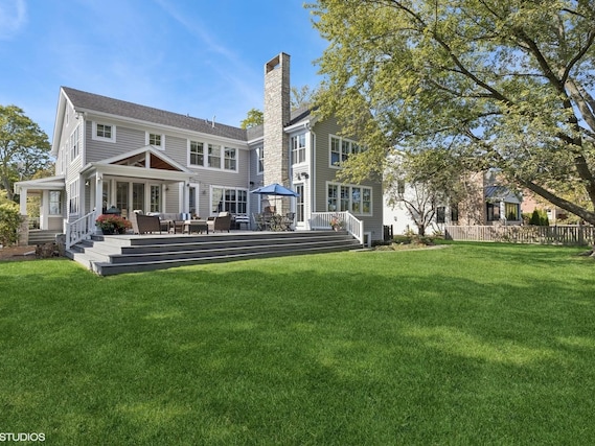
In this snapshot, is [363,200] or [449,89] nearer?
[449,89]

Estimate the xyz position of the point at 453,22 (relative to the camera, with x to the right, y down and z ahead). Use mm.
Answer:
(4694, -6050, 10068)

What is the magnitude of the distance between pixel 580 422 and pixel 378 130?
446 inches

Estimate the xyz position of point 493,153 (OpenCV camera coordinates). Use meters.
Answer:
(6.09, -2.18, 10.43)

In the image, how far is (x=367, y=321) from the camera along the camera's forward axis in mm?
4319

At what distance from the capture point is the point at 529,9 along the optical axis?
28.8ft

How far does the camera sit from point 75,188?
15.3 metres

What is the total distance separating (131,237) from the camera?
9.51 m

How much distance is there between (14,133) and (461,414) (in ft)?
133

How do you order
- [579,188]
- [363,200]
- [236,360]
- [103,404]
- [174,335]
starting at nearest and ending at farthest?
[103,404] < [236,360] < [174,335] < [579,188] < [363,200]

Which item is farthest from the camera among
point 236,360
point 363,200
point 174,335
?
point 363,200

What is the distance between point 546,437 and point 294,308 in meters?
3.17

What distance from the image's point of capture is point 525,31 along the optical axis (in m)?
9.46

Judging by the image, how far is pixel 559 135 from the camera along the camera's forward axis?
10.0 meters

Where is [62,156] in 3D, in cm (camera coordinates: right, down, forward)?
(-1378, -392, 1932)

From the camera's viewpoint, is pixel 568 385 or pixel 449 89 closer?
pixel 568 385

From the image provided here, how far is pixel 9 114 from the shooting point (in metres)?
29.9

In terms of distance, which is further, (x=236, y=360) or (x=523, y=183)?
(x=523, y=183)

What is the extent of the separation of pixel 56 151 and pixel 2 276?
1867cm

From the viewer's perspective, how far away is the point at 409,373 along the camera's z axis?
294 cm

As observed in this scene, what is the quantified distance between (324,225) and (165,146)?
881 cm

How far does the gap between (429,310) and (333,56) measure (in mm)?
10061

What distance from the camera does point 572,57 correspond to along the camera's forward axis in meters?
10.1
